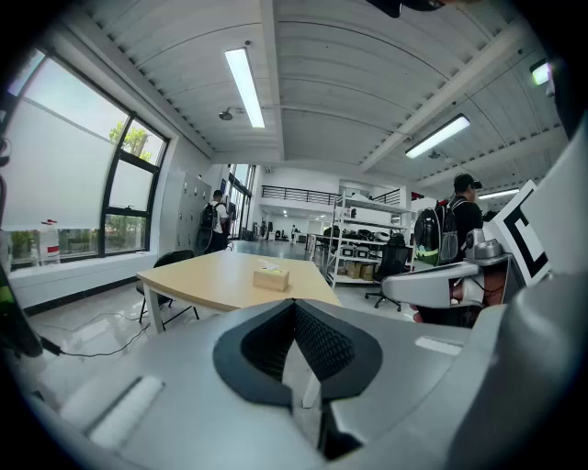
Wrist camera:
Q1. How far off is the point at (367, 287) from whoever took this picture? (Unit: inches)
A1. 103.0 in.

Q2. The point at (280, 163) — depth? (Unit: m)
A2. 2.988 m.

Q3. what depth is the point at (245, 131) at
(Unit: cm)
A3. 218.4 cm.

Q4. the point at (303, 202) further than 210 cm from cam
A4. Yes.

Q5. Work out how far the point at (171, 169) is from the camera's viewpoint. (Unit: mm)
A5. 1811 mm.

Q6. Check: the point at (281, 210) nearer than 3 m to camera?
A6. No.

